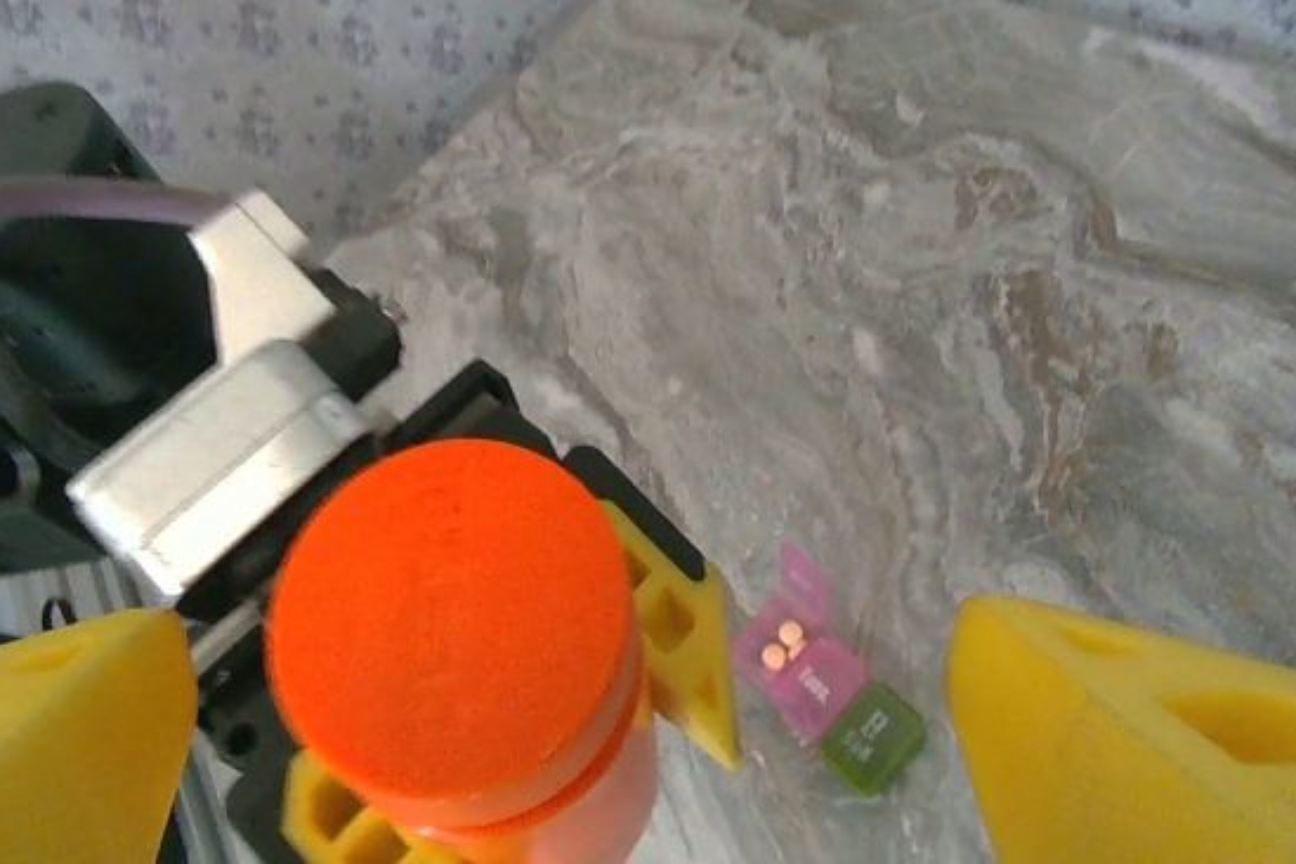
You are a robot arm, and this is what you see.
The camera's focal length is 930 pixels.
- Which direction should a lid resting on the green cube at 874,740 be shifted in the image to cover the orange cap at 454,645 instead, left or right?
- Left.
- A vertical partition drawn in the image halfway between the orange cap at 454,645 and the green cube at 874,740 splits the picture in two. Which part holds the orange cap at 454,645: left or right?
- Left.
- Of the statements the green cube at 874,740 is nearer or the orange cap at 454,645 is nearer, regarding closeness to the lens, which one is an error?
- The green cube is nearer.
